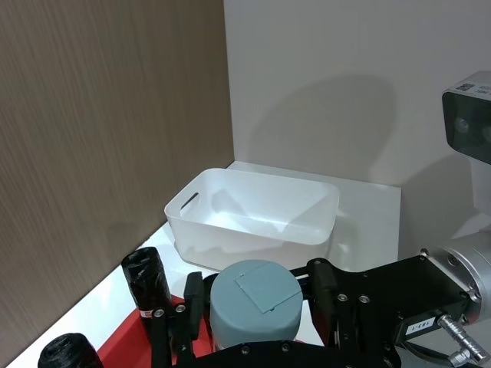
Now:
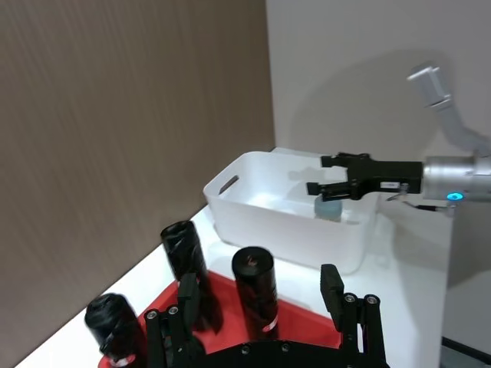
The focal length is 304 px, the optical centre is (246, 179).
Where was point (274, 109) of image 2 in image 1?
[233, 123]
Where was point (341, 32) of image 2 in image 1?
[297, 54]
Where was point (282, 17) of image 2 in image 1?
[241, 35]
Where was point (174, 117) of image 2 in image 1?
[132, 135]
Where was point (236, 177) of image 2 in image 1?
[196, 193]
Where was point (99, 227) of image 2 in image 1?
[50, 254]
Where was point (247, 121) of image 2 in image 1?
[206, 136]
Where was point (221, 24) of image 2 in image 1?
[181, 41]
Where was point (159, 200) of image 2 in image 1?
[117, 220]
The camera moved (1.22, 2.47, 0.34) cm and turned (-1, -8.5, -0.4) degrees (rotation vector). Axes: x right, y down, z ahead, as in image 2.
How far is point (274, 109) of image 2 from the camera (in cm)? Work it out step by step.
Match in image 1: (233, 123)
Lens distortion: small
With the camera's turn undone = (233, 123) rotated by (1, 8.5, 0.4) degrees = (279, 117)
Disparity in y = 117 - 109 = 8 px, too small to triangulate
Depth by eye ≈ 90.0 cm
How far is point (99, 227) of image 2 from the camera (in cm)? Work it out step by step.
Match in image 1: (50, 254)
Lens distortion: small
With the camera's turn undone = (50, 254) rotated by (1, 8.5, 0.4) degrees = (109, 242)
Disparity in y = 242 - 227 = 15 px
Pixels from centre = 242 - 179 = 63 px
Depth = (focal length · move down - pixels from centre · move ahead) / disparity = (304 · 2.47 - 63 · 0.34) / 15 = (750.88 - 21.42) / 15 = 729.46 / 15 = 48.6 cm
